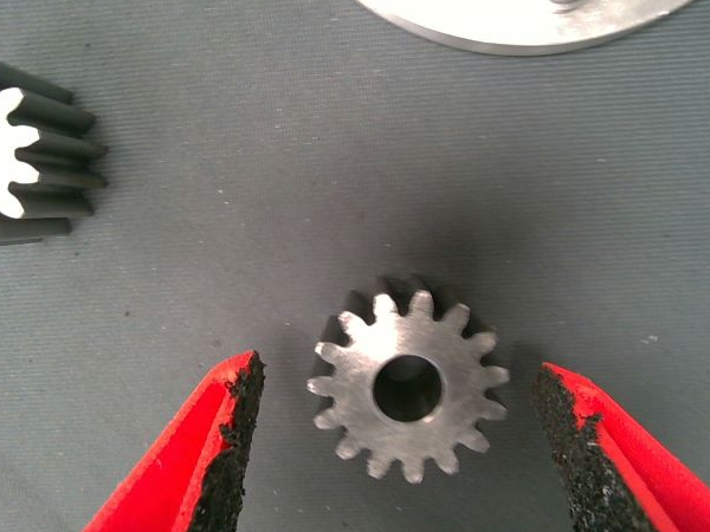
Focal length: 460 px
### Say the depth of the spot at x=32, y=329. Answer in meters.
0.120 meters

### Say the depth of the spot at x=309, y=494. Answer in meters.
0.124 meters

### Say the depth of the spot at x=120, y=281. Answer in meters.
0.118 meters

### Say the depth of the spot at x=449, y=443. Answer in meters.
0.096 meters

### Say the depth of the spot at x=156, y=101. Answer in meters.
0.112 meters

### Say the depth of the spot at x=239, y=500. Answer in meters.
0.087 meters

